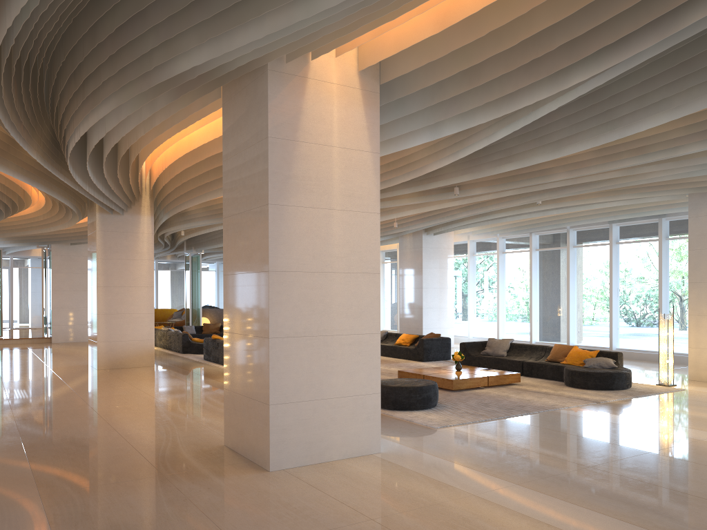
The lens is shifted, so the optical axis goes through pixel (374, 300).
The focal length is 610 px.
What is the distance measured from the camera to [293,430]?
585 cm

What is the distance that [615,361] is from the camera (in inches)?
443

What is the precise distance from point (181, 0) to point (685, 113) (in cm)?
500

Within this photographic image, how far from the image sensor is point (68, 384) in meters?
11.5

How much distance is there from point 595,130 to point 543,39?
105 inches

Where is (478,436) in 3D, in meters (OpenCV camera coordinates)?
(1.20, 1.59, 7.13)

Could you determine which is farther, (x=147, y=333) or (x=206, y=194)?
(x=147, y=333)

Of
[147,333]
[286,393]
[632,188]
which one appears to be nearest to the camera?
[286,393]

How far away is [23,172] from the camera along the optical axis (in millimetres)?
9714

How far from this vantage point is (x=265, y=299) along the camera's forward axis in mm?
5772

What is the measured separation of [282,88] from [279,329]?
2271 millimetres

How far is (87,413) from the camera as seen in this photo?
8651 millimetres

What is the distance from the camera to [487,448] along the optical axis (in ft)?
21.6

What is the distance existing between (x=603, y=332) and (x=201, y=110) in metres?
12.5

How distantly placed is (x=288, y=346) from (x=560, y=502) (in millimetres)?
2747

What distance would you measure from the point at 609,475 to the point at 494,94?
3.78 m

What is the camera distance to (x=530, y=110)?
6499 millimetres

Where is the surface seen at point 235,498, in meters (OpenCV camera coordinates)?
(-1.13, 1.61, 4.97)

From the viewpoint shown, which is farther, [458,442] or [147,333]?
[147,333]

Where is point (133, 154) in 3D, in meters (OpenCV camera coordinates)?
(-3.87, -2.35, 9.84)

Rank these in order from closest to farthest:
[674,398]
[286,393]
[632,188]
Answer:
[286,393], [674,398], [632,188]

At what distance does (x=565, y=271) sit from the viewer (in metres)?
17.5
